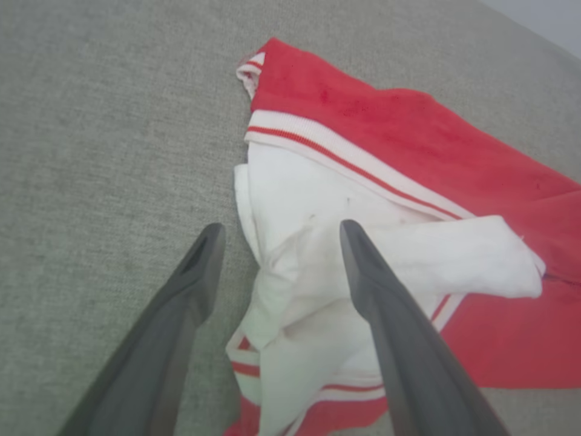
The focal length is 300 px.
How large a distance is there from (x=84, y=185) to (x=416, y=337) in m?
0.135

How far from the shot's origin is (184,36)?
16.4 centimetres

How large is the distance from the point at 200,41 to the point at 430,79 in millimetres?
166

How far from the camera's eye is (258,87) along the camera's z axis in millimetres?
157

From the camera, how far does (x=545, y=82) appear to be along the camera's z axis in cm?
28.3

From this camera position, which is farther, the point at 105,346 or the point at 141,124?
the point at 141,124

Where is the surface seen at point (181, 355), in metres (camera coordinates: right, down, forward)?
(-0.025, 0.031, 0.068)

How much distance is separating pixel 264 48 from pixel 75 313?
158 millimetres

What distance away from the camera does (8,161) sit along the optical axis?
4.67 inches

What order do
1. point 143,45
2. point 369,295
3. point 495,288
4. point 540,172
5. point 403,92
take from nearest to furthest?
point 369,295, point 495,288, point 143,45, point 403,92, point 540,172

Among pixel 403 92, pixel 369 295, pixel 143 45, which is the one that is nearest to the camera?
pixel 369 295

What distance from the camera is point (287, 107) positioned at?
0.510 feet

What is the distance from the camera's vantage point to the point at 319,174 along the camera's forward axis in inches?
5.80

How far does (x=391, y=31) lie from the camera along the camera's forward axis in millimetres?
226

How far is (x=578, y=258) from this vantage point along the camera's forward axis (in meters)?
0.184

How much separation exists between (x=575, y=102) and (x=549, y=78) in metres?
0.036

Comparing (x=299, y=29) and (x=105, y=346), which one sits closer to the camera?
(x=105, y=346)

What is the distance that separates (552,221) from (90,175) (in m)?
0.267

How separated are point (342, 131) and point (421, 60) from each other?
12.3 cm

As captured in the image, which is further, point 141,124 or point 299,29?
point 299,29

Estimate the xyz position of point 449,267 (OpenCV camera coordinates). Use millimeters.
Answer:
(68, 21, 125)

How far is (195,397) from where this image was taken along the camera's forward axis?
0.390 ft

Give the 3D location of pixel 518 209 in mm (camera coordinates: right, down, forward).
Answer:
(145, -5, 181)
